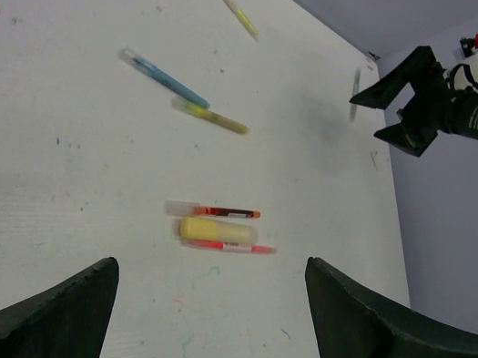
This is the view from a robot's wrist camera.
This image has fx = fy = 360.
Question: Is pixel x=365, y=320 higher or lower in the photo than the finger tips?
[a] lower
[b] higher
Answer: a

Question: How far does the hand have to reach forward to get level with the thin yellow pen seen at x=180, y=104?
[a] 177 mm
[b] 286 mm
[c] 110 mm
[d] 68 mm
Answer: b

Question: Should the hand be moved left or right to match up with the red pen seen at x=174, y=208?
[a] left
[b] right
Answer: a

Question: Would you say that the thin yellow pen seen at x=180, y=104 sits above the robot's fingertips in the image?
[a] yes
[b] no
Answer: a

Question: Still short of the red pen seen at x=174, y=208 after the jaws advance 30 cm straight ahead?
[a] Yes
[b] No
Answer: b

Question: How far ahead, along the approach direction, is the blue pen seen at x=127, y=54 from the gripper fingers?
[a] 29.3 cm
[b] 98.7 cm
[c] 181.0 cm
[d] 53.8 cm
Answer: a

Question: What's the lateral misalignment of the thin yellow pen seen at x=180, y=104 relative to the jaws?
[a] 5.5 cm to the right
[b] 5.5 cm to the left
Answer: b

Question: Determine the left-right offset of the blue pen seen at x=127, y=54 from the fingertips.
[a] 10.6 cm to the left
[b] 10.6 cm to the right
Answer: a

